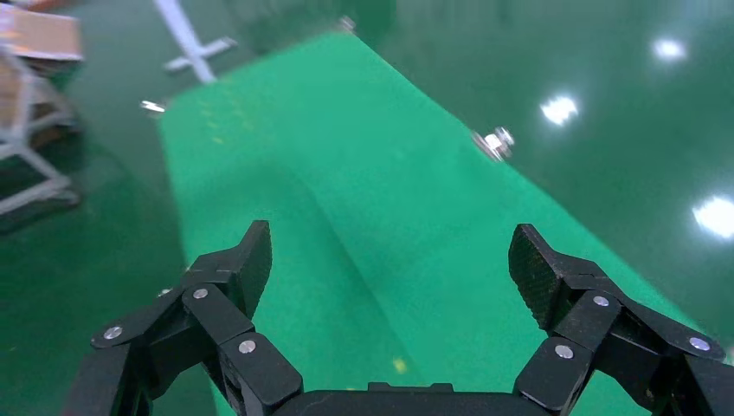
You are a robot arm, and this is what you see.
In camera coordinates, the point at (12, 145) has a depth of 1.30 m.
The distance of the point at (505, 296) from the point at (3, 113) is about 1.73 m.
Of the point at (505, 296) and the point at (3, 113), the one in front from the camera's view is the point at (505, 296).
